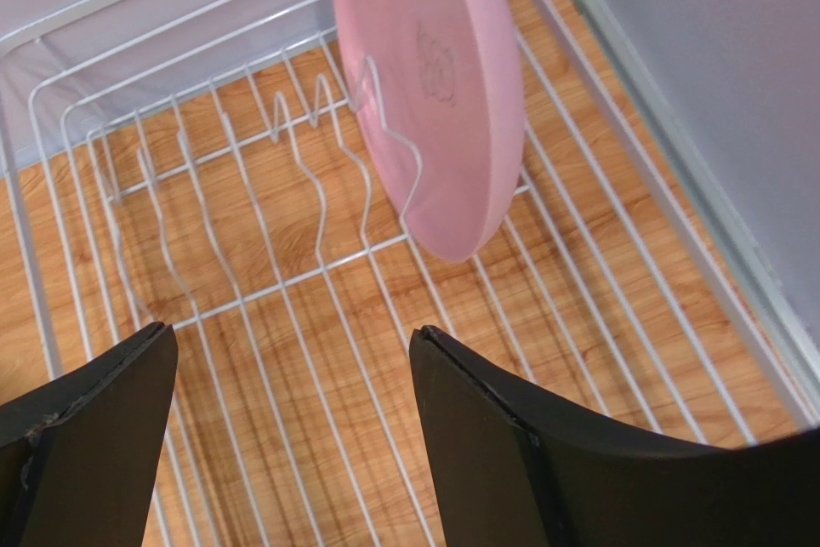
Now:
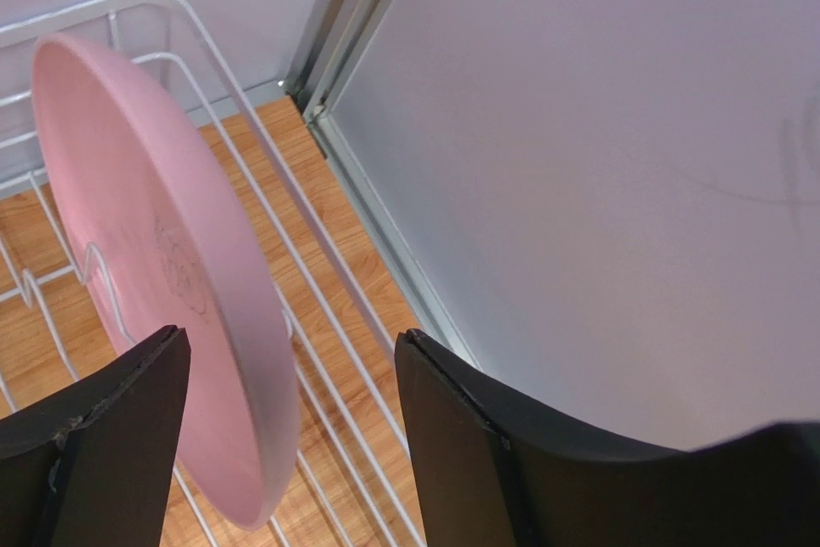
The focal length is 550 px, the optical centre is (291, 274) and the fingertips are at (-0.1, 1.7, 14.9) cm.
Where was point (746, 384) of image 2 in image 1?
out of view
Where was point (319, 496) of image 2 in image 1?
[544, 302]
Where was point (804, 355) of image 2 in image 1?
out of view
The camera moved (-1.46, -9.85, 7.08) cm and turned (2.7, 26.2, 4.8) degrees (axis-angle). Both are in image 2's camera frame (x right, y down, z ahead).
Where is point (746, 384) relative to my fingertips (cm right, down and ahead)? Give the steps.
Same point in image 1: out of view, so can't triangulate
Estimated depth: about 23.4 cm
Right of the camera: about 19.6 cm
Down from the camera: about 4.7 cm
From the fingertips = (right, down, depth) - fingertips = (19.6, 4.7, 23.4) - (-0.1, 1.7, 14.9) = (19.7, 3.0, 8.5) cm
Is that point where the fingertips would close? no
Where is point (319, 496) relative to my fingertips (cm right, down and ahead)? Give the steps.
Same point in image 1: (544, 302)
Lens distortion: small
With the camera's turn undone = (544, 302) rotated by (-2.7, -26.2, -4.8) degrees = (279, 315)
Parallax in y = 315 - 496 = -181 px
Pixels from centre = 315 - 274 = 41 px
Depth = (focal length * move down - pixels from centre * move ahead) / parallax = (550 * (-9.85) - 41 * 7.08) / (-181) = (-5417.5 - 290.28) / (-181) = -5707.78 / (-181) = 31.5 cm
Right of the camera = (x - centre x) * depth / focal length = (319 - 291) * 31.5 / 550 = 1.6 cm
Down from the camera = (y - centre y) * depth / focal length = (496 - 274) * 31.5 / 550 = 12.7 cm
From the fingertips = (right, down, depth) - fingertips = (1.6, 12.7, 31.5) - (-0.1, 1.7, 14.9) = (1.7, 11.0, 16.6) cm
Is that point where the fingertips would close? no
